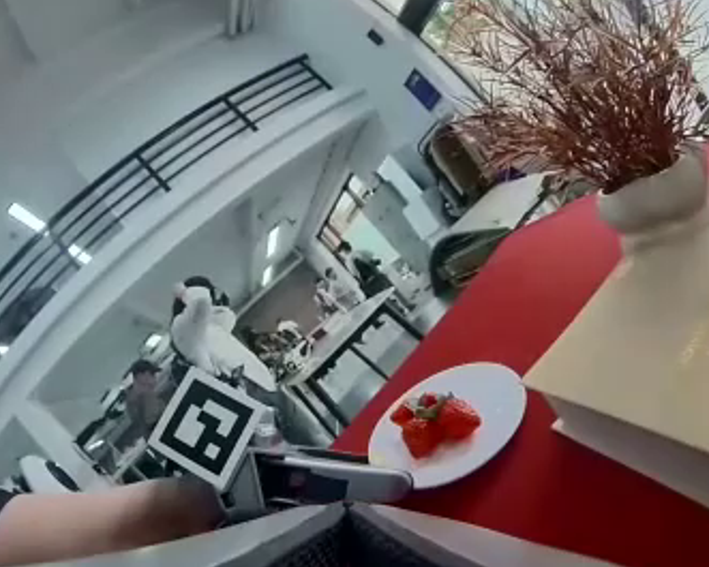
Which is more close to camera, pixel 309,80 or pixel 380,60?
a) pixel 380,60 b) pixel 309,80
a
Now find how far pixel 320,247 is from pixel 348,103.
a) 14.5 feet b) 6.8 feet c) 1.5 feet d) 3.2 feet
b
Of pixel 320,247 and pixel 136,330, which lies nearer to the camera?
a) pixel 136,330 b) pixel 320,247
a
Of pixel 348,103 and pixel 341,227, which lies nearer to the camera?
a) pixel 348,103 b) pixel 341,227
a
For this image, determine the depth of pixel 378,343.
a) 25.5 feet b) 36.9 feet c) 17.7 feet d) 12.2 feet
d
